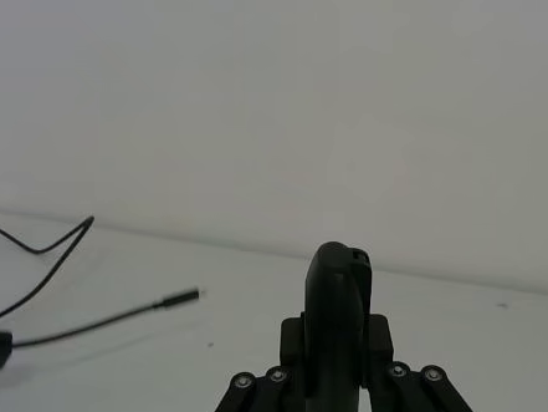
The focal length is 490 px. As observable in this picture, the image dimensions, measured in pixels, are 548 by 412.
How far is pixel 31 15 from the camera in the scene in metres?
0.571

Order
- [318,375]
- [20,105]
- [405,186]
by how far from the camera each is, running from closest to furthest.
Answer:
[318,375] < [405,186] < [20,105]

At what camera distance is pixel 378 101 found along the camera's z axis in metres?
0.511

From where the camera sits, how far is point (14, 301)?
1.723 feet

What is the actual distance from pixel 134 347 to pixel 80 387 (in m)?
0.058

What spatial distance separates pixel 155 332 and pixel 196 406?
102 mm

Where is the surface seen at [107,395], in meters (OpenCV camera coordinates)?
(-0.140, 0.160, 0.417)

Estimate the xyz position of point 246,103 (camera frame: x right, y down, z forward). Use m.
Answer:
(-0.029, -0.112, 0.553)

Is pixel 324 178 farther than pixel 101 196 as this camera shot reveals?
No

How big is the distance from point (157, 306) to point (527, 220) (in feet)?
1.348

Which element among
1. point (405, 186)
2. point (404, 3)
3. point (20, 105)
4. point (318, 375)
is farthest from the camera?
point (20, 105)

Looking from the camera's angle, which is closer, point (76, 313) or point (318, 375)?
point (318, 375)

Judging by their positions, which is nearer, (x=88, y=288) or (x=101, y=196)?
(x=88, y=288)

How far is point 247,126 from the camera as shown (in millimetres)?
564

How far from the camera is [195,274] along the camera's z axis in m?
0.563

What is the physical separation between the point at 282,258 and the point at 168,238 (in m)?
0.165

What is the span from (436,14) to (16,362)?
504 millimetres

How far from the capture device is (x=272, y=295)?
0.529 m

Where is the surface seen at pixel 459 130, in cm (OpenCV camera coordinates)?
(19.4, -7.9, 50.0)

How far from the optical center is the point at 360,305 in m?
0.153

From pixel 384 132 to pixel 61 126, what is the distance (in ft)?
1.289

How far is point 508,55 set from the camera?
1.503 feet

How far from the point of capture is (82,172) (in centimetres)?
64.9
